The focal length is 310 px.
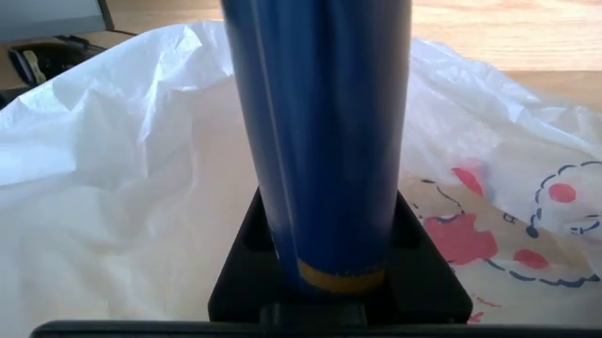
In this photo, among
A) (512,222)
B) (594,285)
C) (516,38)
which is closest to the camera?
(594,285)

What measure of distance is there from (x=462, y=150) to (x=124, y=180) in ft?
0.60

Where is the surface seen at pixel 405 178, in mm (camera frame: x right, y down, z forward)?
(77, 5, 215)

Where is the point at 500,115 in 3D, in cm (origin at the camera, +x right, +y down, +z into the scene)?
(11.6, -3.2, 17.2)

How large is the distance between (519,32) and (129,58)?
408 millimetres

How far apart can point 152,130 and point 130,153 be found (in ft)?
0.04

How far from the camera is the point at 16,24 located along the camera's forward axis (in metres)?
0.35

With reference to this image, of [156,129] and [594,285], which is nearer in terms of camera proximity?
[156,129]

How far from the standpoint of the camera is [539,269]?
168 millimetres

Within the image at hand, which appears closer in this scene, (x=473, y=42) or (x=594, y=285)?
(x=594, y=285)

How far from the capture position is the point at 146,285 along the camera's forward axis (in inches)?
5.50

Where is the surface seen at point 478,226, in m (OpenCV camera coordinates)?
(0.116, 0.035, 0.193)

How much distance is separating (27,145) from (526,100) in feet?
0.72

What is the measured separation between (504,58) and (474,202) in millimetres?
262

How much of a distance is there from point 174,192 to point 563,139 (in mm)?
197

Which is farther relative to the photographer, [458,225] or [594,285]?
[458,225]

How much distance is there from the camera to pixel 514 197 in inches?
7.13

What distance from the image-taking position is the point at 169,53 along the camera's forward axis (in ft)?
0.36

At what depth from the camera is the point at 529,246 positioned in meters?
0.18

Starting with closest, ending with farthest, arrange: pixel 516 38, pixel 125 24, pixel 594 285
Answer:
pixel 594 285
pixel 516 38
pixel 125 24

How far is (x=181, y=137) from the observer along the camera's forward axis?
0.393 feet

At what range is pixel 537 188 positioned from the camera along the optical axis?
0.17 metres

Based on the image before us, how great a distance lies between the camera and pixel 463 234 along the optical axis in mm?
193
